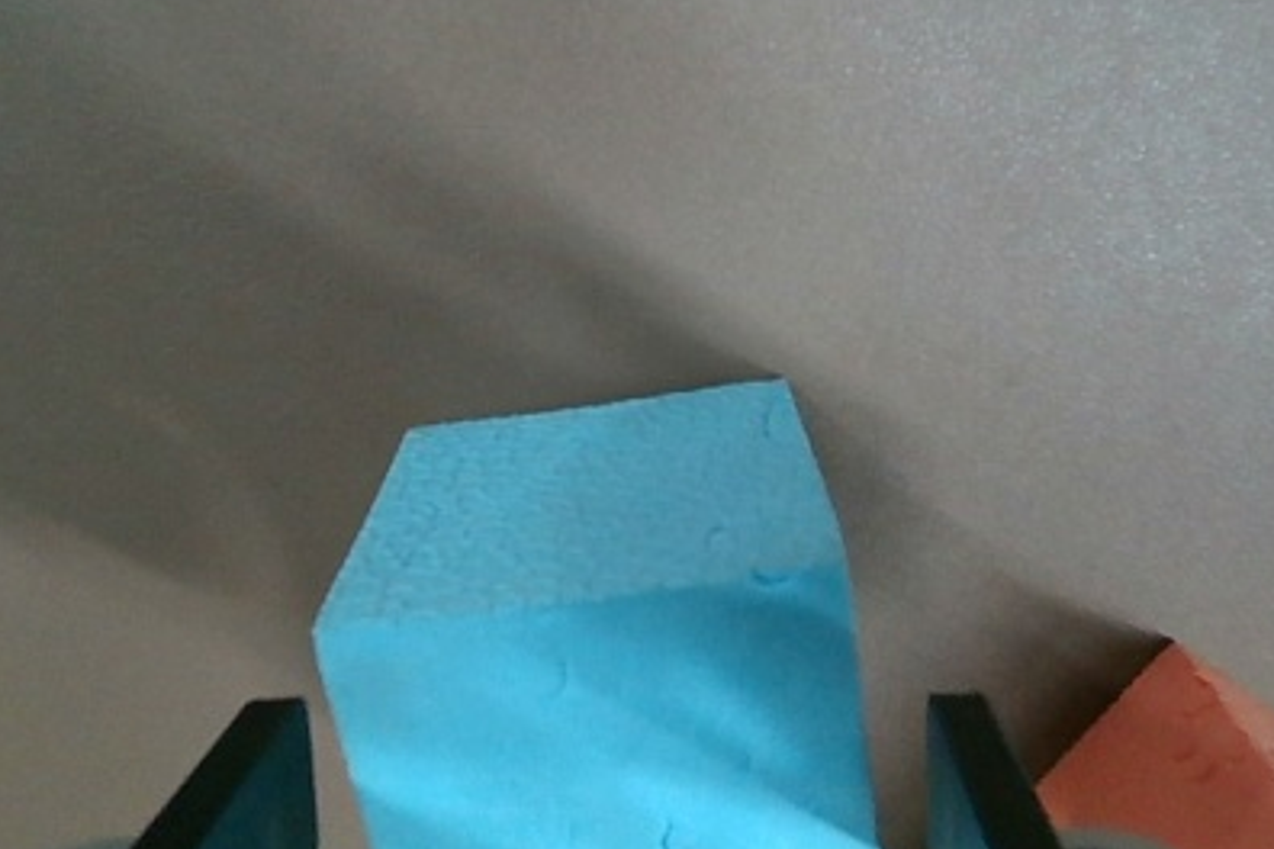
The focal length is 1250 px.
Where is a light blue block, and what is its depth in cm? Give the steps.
Location: (583, 625)
Edges: (349, 761), (858, 689)
Apparent size = √((858 − 349)² + (761 − 689)²) = 514 px
Actual size ≈ 5.7 cm
Distance = focal length × actual size ÷ apparent size = 1250 × 5.7 ÷ 514 = 13.9 cm
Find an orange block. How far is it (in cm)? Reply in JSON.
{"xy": [1191, 766], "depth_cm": 18.3}
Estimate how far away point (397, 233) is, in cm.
18.0
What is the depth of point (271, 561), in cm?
19.4
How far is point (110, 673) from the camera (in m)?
0.198
